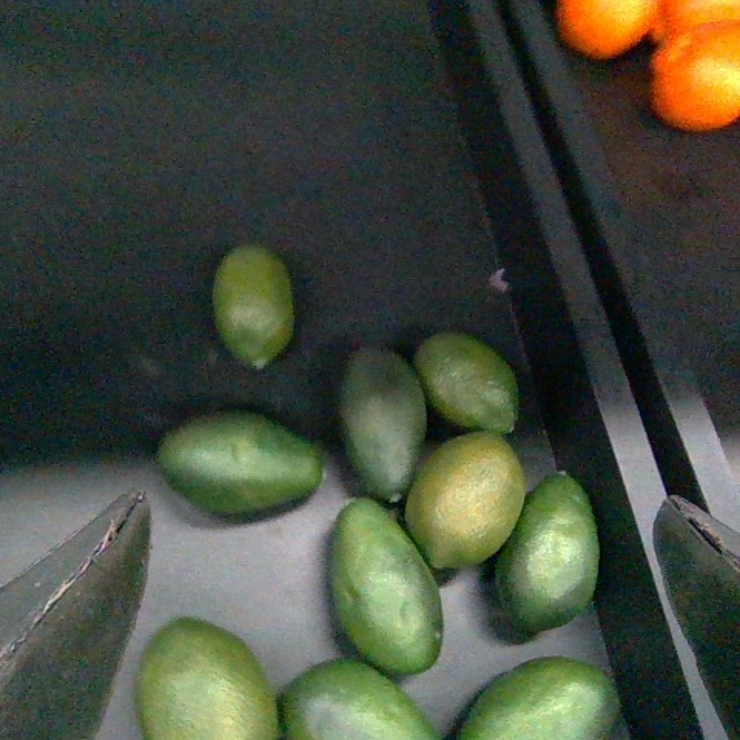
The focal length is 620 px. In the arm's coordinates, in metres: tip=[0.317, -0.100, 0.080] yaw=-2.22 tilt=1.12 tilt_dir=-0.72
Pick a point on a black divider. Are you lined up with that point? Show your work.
Black divider: at (552, 353)
Where the gripper would land, going straight down: (285, 698)
Gap right in the image ≈ 0.161 m
Gap up in the image ≈ 0.208 m
Image right, in the arm's axes = (cos(yaw), sin(yaw)) = (cos(-2.22), sin(-2.22)) = (-0.605, -0.797)
Image up, in the arm's axes = (-sin(yaw), cos(yaw)) = (0.797, -0.605)
Move = gap right × image right + gap up × image up = 0.161 × (-0.605, -0.797) + 0.208 × (0.797, -0.605) = (0.068, -0.254) m
New position = tip + move = (0.317, -0.100) + (0.068, -0.254) = (0.385, -0.354) m
Length of the move = √(0.068² + (-0.254)²) = 0.263 m
Lined up (within 0.02 m)? 0.263 ≥ 0.02, so no
